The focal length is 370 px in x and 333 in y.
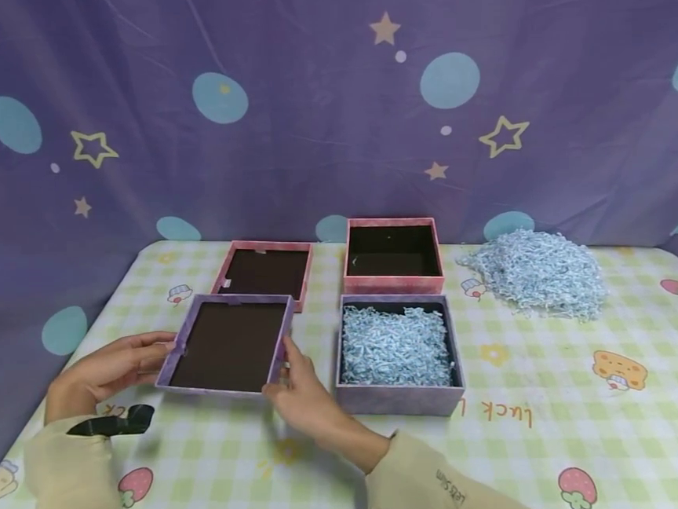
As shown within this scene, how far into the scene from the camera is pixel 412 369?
1.492 ft

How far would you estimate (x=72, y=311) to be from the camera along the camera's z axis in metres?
0.573

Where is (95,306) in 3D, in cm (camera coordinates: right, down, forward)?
(-40.6, 9.7, 62.3)

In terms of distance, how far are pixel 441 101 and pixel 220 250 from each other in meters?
0.482

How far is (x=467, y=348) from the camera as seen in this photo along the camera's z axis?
550 mm

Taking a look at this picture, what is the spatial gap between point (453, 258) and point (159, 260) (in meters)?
0.548

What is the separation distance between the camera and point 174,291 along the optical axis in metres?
0.655

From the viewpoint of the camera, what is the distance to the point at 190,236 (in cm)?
72.9

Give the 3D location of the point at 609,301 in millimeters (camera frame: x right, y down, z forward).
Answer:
(430, 83, 591)

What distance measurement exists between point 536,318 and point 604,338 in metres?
0.094

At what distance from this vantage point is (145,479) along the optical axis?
43.7 centimetres

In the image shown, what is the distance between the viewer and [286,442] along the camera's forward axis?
1.493 feet

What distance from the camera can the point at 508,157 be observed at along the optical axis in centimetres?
55.9

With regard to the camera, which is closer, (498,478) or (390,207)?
(498,478)

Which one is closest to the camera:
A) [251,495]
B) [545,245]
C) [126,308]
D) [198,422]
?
[251,495]

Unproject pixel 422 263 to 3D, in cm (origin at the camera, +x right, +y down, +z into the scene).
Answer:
(15.1, 1.8, 67.1)

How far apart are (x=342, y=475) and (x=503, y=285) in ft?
1.279

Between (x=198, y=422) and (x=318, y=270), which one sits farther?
(x=318, y=270)

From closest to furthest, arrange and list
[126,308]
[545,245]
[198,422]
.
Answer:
[198,422], [545,245], [126,308]

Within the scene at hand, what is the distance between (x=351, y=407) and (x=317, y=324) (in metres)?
0.174

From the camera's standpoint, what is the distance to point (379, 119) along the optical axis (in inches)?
20.98

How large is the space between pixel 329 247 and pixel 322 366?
0.267 meters

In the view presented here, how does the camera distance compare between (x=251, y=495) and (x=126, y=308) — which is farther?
(x=126, y=308)
